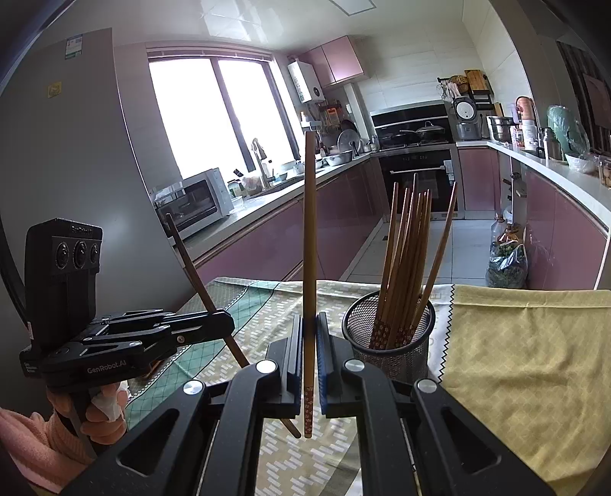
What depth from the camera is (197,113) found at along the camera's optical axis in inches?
52.57

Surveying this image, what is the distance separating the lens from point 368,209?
7.006 ft

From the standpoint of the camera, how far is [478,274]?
1282 mm

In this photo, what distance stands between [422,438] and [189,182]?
1.09 m

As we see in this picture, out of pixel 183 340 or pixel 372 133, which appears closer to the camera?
pixel 183 340

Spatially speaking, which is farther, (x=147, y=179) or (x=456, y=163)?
(x=456, y=163)

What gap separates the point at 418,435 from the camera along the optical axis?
0.169 ft

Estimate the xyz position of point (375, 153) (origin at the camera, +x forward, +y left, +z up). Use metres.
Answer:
(2.105, -0.696, 1.114)

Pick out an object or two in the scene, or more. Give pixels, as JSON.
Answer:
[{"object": "lighter chopstick", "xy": [310, 244]}, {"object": "mesh holder", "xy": [402, 365]}]

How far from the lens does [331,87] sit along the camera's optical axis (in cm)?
221.9

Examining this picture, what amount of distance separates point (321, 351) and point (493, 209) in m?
2.52

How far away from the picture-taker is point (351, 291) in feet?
1.32

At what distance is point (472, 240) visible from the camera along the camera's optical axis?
5.323ft

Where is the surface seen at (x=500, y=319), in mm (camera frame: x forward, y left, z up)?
(233, -264, -75)

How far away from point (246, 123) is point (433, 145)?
1.72 meters

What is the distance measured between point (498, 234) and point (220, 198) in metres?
1.70

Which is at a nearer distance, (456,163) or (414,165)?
(456,163)

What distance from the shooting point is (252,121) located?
1.83 meters
